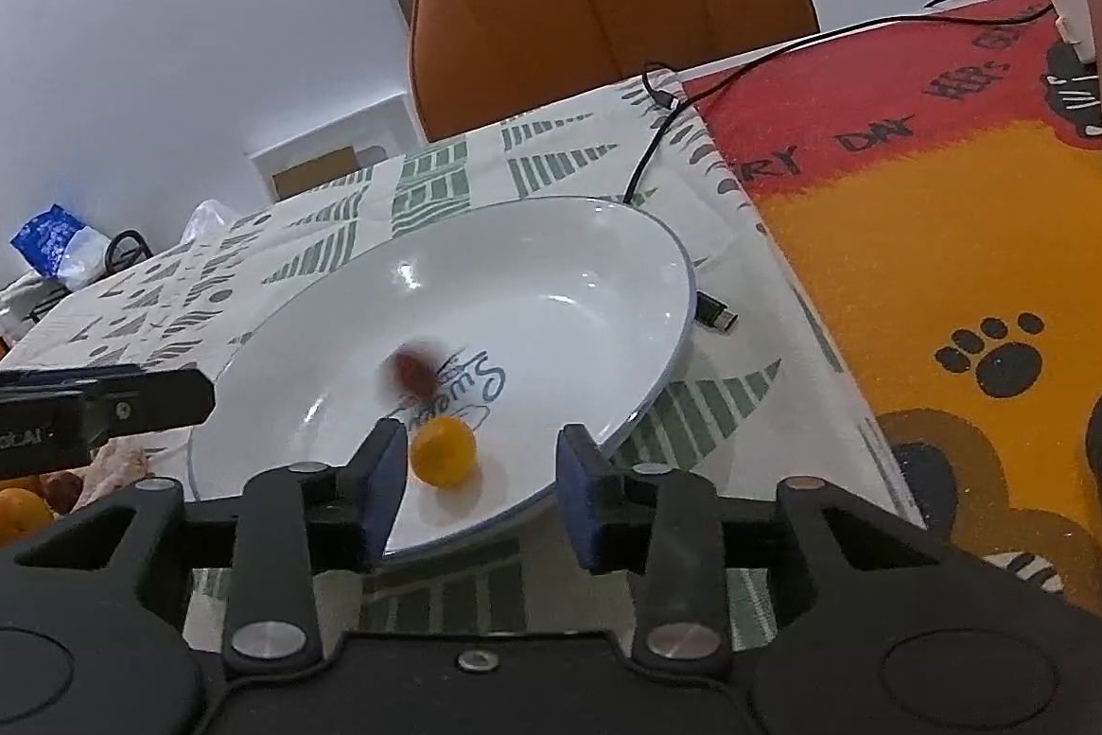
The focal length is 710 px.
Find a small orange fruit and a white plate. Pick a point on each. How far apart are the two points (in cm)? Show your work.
Small orange fruit: pixel (445, 456), depth ≈ 23.7 cm
White plate: pixel (554, 306), depth ≈ 30.7 cm
Gap across the image ≈ 6.5 cm
Depth gap = 30.7 - 23.7 = 7.0 cm
Straight-line distance = √(gap across the image² + depth gap²) = √(6.5² + 7.0²) = 9.6 cm
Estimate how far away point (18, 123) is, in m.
1.83
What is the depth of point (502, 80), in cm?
78.5
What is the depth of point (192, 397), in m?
0.20
